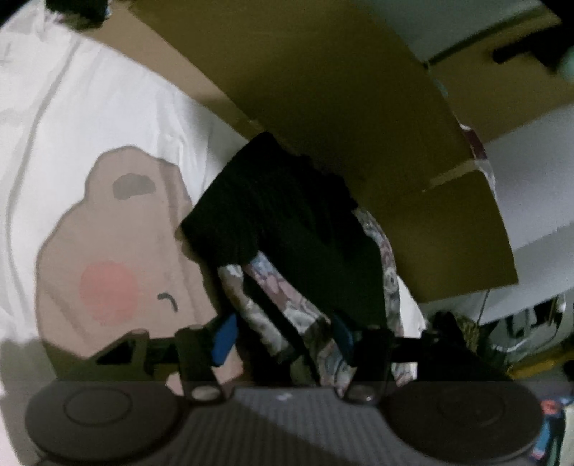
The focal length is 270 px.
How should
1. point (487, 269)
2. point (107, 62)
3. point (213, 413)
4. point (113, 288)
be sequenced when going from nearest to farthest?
point (213, 413), point (113, 288), point (107, 62), point (487, 269)

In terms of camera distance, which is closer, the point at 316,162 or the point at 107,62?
the point at 107,62

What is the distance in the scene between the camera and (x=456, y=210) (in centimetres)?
28.8

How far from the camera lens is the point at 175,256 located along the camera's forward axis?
16.1 cm

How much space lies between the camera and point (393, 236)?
0.357 m

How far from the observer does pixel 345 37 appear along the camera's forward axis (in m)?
0.233

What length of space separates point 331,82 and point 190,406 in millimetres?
345

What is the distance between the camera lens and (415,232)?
337 mm

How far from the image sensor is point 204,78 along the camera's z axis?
11.12 inches

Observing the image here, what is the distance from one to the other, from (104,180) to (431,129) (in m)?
0.340

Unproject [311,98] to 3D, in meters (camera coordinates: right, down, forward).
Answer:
(0.033, -0.194, 0.300)

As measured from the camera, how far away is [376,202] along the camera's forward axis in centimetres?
34.7

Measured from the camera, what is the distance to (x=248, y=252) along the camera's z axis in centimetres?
17.4

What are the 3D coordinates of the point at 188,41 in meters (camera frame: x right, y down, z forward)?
(-0.130, -0.276, 0.250)

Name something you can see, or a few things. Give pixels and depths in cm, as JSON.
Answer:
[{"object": "bear-print sheet", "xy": [108, 222], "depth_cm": 13.3}, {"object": "folded black garment", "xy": [287, 215], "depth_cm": 20.7}, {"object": "cardboard box", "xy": [359, 100], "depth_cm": 28.2}]

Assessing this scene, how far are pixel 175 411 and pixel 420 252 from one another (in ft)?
1.239

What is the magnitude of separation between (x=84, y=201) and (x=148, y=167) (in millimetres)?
57

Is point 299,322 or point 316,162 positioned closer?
point 299,322
